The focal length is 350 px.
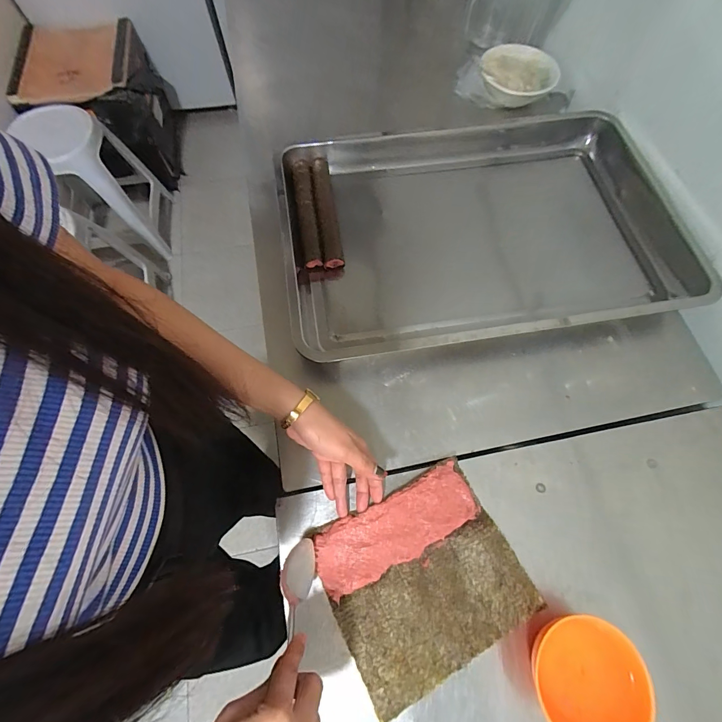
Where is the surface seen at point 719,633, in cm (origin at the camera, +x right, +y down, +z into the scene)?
(38.8, 29.4, 37.8)

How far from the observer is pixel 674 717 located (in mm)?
354

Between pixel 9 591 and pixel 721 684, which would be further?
pixel 721 684

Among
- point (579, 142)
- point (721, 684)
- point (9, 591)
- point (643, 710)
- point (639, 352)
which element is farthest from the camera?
point (579, 142)

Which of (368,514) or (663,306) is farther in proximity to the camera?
(663,306)

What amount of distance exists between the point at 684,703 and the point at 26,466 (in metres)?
0.604

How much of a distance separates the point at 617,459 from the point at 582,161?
0.512 metres

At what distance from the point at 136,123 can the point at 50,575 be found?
66.08 inches

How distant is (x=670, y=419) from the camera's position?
0.448 meters

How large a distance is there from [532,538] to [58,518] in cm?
43.5

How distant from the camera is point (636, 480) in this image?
0.427m

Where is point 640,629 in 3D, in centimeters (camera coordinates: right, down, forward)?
(30.4, 29.2, 38.1)

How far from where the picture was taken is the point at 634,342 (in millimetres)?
507

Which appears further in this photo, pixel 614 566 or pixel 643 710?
pixel 614 566

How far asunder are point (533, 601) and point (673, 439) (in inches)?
10.65

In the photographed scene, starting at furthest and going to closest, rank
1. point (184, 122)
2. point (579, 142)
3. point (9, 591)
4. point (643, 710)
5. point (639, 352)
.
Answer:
point (184, 122)
point (579, 142)
point (639, 352)
point (643, 710)
point (9, 591)

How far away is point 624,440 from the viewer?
1.445ft

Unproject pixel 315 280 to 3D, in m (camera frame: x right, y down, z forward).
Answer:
(-0.072, -0.126, 0.550)

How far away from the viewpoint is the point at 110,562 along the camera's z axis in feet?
0.731

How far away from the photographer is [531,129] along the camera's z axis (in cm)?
59.3

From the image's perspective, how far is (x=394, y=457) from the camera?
17.27 inches

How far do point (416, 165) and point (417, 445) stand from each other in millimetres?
462

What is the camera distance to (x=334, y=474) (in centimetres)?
40.1
